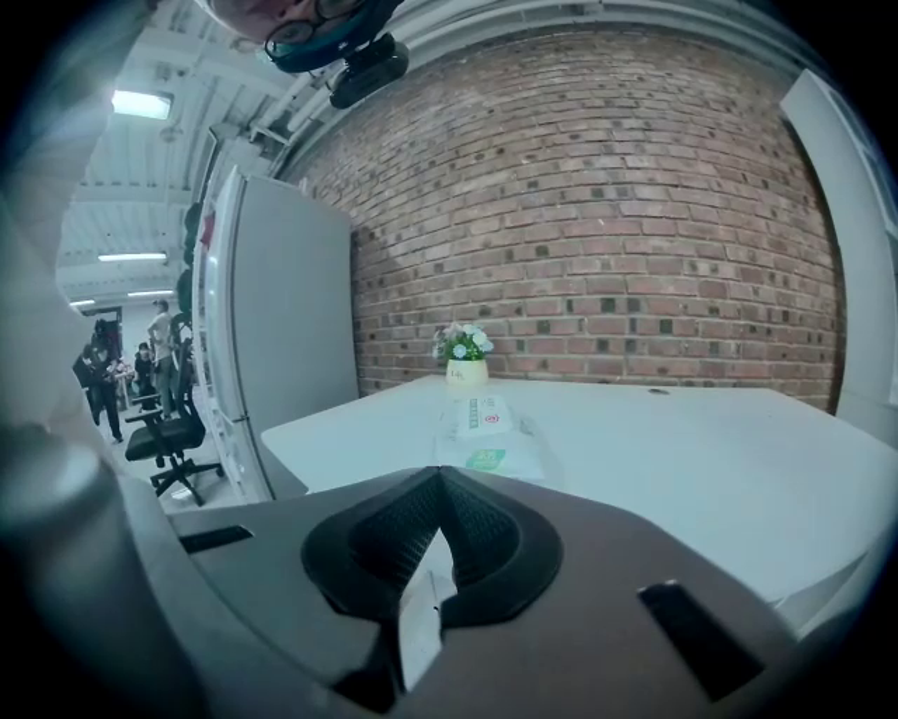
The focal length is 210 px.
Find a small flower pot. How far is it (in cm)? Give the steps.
Pixel: (465, 370)
Edges: (446, 374), (487, 374)
Size in pixels = 487 - 446 = 41 px
True size ≈ 11.8 cm
Distance = focal length × true size / size in pixels = 210 × 11.8 / 41 = 60.4 cm
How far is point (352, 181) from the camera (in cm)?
85.2
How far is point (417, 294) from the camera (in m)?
0.786
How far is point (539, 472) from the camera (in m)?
0.174
